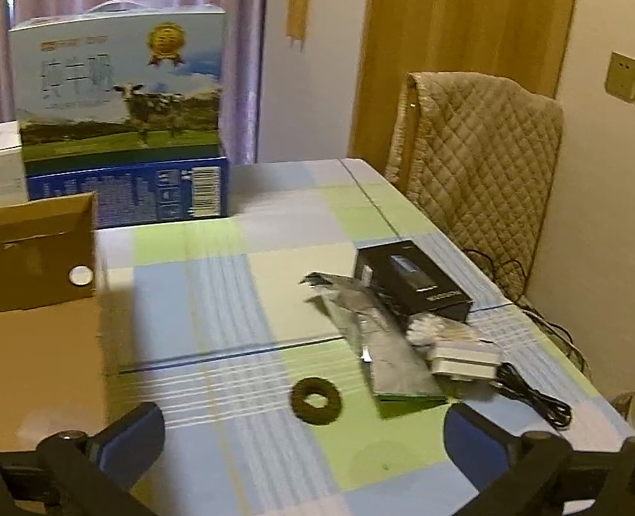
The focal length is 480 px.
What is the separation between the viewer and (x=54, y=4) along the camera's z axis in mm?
1205

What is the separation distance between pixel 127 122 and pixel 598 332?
1013mm

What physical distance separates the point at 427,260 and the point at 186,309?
11.20 inches

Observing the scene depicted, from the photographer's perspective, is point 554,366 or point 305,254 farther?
point 305,254

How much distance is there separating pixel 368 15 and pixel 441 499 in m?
0.77

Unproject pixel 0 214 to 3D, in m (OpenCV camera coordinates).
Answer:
(-0.321, -0.051, 0.409)

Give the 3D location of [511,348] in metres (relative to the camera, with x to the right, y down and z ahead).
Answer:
(0.221, 0.100, 0.507)

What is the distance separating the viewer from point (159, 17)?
0.51 metres

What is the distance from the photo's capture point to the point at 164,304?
20.38 inches

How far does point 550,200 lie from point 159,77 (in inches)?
36.14

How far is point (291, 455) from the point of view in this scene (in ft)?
1.22

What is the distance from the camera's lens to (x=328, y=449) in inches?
14.98

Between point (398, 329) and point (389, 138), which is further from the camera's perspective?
point (389, 138)

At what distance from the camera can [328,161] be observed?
912mm

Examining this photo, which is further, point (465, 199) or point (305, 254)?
point (465, 199)

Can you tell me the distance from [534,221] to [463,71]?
0.40m

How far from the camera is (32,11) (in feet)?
3.89

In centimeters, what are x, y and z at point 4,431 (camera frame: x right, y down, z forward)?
(-27.8, 14.9, 33.8)

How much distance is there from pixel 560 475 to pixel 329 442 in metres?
0.33

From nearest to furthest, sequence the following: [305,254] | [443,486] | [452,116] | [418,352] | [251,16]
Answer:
[443,486] → [418,352] → [305,254] → [452,116] → [251,16]

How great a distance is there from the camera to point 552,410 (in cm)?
40.8

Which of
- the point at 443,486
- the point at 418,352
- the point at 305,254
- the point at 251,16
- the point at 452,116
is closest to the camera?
the point at 443,486

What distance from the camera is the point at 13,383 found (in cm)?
38.4
